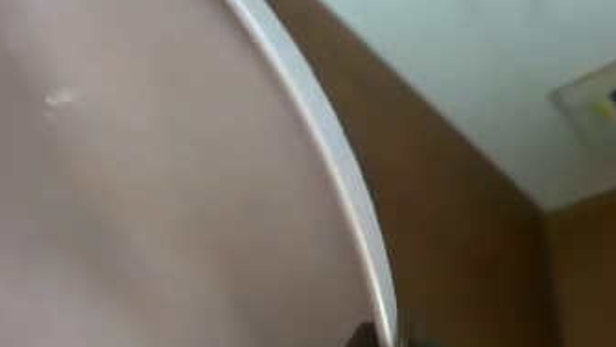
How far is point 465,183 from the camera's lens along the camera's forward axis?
2.456 feet

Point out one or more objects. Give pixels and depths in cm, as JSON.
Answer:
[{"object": "pinkish-white plate", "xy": [48, 178], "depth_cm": 13.0}]

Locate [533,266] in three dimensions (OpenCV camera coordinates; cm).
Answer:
(31.5, 13.0, 80.6)

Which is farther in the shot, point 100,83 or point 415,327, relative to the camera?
point 415,327

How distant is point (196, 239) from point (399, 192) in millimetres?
527

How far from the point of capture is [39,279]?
138 millimetres

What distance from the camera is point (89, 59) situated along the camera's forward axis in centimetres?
11.7

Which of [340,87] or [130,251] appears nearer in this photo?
[130,251]

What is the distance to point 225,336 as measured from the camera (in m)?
0.121

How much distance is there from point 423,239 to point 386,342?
56.6cm

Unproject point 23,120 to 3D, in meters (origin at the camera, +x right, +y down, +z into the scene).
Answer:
(-0.056, -0.011, 0.128)

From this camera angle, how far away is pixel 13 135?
0.130m

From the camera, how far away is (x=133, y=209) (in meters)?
0.124

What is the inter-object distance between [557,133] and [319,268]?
0.743 metres

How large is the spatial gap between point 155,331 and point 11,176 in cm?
4.4

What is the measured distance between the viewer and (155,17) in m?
0.108

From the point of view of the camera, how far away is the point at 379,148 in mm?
638

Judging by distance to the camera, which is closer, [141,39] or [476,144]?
[141,39]
